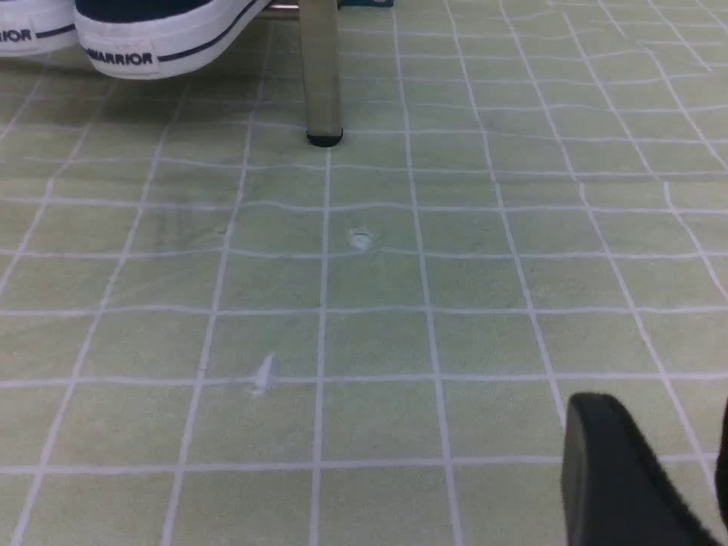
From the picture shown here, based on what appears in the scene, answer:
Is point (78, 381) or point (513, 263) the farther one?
point (513, 263)

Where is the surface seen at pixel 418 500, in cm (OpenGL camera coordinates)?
(1.9, -7.8, -23.7)

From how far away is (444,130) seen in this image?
0.42m

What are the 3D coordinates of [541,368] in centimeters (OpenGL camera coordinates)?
(7.3, -3.9, -28.2)

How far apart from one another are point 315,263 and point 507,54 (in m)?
0.26

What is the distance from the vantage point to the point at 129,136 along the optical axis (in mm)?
407

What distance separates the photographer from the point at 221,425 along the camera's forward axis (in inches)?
10.19

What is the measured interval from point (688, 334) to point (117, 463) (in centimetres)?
23.8

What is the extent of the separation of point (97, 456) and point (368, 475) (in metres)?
0.10

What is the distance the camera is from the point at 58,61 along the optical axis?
0.47 m

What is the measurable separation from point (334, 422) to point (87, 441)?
0.09 metres

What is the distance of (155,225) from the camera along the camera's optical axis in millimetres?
348

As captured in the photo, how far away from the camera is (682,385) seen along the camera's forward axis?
0.28 m

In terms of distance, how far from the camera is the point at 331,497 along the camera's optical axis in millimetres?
237

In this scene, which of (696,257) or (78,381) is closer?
(78,381)

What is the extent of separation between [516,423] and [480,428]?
0.01 meters

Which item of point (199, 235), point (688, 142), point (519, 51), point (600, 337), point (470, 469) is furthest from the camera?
point (519, 51)

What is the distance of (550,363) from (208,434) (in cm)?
13.9

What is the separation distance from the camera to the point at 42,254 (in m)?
0.33

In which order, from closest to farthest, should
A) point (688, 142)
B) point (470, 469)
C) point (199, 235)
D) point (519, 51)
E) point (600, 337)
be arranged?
point (470, 469) → point (600, 337) → point (199, 235) → point (688, 142) → point (519, 51)

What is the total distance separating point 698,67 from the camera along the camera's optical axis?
0.49 metres

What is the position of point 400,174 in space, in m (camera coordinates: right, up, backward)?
(0.020, 0.055, -0.385)

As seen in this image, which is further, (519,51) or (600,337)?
(519,51)
